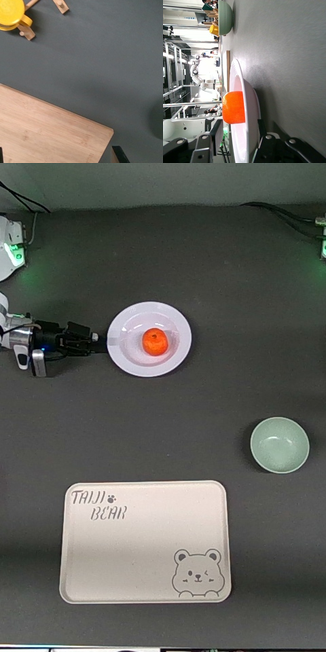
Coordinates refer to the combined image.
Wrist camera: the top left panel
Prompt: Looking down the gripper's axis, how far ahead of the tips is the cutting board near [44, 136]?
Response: Something like 0.339 m.

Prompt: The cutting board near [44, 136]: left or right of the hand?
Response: Going by the photo, left.

